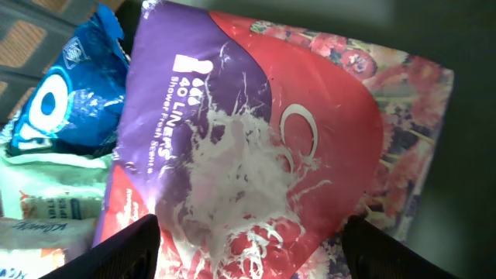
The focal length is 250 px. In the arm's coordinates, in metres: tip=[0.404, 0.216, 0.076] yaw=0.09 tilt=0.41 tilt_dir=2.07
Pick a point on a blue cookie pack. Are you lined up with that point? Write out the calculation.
Blue cookie pack: pixel (66, 124)
Where the gripper would land: (247, 228)
Gap right in the picture ~ -0.098 m
Gap up in the picture ~ 0.037 m
Picture right, in the arm's axes = (cos(yaw), sin(yaw)) = (cos(0.09), sin(0.09)) = (0.996, 0.090)
Picture up, in the arm's axes = (-sin(yaw), cos(yaw)) = (-0.090, 0.996)
Move = gap right * picture right + gap up * picture up = -0.098 * (0.996, 0.090) + 0.037 * (-0.090, 0.996) = (-0.101, 0.028) m
Target = tip + move = (0.404, 0.216) + (-0.101, 0.028) = (0.303, 0.244) m
Distance to move = sqrt((-0.101)**2 + 0.028**2) = 0.105 m
Lined up (within 0.02 m)? 0.105 >= 0.02, so no
